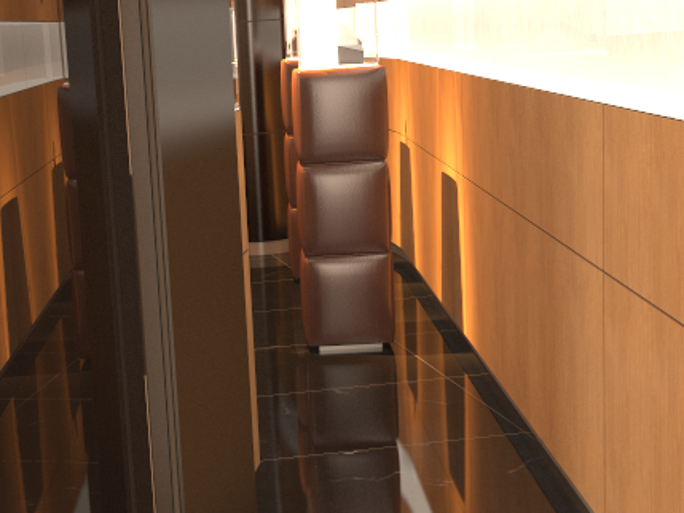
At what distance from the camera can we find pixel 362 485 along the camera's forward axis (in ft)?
17.7

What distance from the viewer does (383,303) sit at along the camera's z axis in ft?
24.8

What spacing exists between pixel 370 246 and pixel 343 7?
4.08ft

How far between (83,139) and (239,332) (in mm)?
799

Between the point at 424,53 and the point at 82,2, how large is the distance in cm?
760

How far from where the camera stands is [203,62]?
5.20 feet

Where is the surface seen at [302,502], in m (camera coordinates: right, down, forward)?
(-0.15, 0.91, 5.23)

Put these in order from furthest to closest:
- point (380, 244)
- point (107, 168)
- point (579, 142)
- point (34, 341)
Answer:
1. point (380, 244)
2. point (579, 142)
3. point (107, 168)
4. point (34, 341)

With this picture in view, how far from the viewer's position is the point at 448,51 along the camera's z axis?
298 inches

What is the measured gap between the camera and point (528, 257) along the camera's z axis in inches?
223

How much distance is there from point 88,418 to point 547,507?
4361 mm

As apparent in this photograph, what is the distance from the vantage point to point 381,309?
24.8 feet

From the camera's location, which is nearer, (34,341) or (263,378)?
(34,341)

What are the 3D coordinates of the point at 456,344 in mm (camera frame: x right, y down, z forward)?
(608, 477, 7672)

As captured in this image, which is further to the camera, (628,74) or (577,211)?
(577,211)

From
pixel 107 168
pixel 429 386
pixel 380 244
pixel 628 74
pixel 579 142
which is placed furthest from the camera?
pixel 380 244

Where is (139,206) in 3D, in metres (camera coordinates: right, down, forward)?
(-0.20, -0.05, 1.38)

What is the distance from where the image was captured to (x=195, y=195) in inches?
60.1

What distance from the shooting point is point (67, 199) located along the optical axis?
2.87ft

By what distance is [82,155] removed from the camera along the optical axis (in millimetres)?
966

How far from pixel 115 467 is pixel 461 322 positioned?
6517 mm

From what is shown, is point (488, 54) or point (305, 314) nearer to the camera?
point (488, 54)

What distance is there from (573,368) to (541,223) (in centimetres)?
66
